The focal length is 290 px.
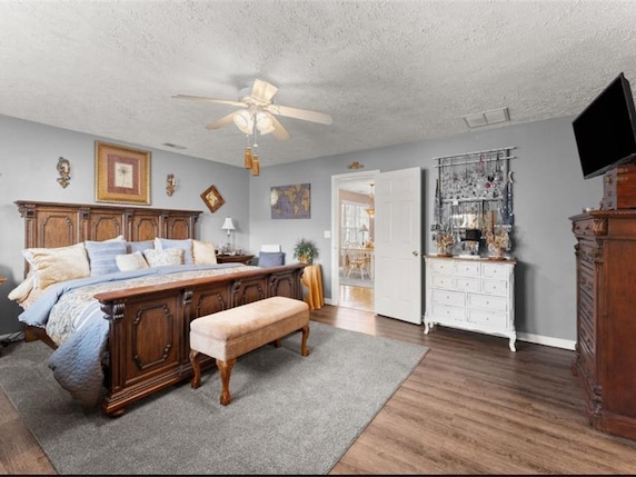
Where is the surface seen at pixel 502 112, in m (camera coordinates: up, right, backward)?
(1.37, 2.00, -3.25)

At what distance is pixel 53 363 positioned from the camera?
75.7 inches

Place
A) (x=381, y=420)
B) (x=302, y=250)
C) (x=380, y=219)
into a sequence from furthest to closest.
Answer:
1. (x=302, y=250)
2. (x=380, y=219)
3. (x=381, y=420)

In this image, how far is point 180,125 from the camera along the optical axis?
11.9 feet

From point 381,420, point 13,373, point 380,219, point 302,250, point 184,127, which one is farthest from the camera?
point 302,250

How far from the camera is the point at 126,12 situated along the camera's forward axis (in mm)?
1761

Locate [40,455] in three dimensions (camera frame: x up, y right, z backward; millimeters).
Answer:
(-1228, -1573, -1641)

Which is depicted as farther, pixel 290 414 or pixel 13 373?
pixel 13 373

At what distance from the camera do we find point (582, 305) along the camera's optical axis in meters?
2.49

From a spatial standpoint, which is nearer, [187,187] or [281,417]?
[281,417]

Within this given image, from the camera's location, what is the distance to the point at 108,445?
1718mm

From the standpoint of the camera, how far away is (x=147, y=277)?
3165 mm

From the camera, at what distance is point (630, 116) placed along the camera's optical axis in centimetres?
181

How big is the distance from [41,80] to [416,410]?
4.11 meters

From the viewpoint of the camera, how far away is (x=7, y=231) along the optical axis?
335 centimetres

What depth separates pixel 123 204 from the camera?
14.2 ft

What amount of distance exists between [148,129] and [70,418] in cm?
323

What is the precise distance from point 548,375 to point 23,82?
17.7ft

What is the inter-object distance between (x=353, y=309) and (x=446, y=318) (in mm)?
1572

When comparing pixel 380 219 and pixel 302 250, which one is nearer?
pixel 380 219

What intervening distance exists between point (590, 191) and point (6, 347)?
21.6 feet

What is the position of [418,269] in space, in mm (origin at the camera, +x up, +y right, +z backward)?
(-425, 1373, -4063)

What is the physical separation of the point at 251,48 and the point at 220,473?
2.65m
